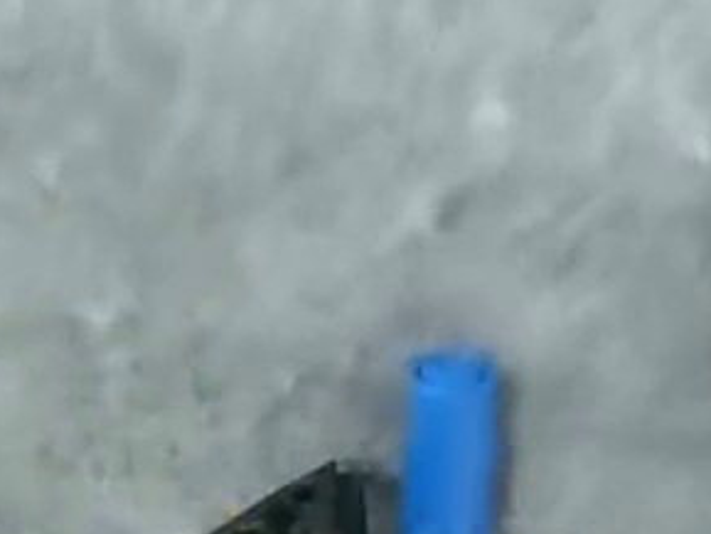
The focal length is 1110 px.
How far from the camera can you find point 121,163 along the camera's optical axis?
108mm

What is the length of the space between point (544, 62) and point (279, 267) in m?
0.032

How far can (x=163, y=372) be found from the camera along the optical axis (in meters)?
0.117

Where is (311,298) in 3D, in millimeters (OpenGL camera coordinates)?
(-4, -3, -112)

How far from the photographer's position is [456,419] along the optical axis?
10.7cm

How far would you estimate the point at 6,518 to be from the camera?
12.8 cm

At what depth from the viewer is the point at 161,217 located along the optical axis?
0.361 ft

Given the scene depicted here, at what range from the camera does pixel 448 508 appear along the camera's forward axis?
0.363ft

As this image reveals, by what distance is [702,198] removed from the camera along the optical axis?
0.102 metres

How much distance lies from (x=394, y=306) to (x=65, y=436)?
0.039 meters

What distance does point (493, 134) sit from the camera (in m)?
0.102

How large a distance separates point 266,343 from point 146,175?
0.020 metres

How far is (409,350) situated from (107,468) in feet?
0.121

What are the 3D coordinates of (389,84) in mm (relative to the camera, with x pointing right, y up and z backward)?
(3, 16, -102)

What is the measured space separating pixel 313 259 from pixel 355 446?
22 millimetres

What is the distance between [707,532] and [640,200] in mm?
40

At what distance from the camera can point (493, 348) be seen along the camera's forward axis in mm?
111

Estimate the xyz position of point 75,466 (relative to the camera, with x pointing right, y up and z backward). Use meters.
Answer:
(-0.030, -0.022, -0.124)
